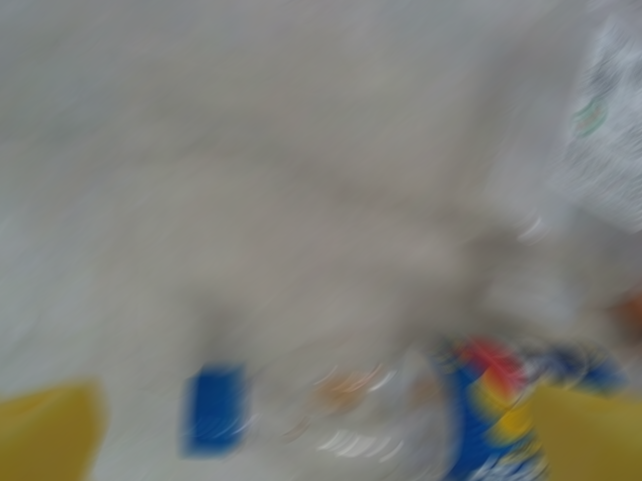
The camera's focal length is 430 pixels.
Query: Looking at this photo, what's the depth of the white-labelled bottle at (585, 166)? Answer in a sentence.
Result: The white-labelled bottle at (585, 166) sits about 19 centimeters away.
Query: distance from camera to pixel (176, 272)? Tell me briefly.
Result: Looks like 19 centimeters.
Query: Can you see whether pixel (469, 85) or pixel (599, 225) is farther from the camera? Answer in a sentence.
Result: Pixel (469, 85) is further away.
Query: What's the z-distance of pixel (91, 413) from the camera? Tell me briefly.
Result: Approximately 9 centimeters.
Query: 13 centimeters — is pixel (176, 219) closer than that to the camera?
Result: No.
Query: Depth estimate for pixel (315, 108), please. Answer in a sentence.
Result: That's 22 centimeters.
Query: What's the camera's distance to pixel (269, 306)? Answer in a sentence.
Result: It's roughly 20 centimeters from the lens.
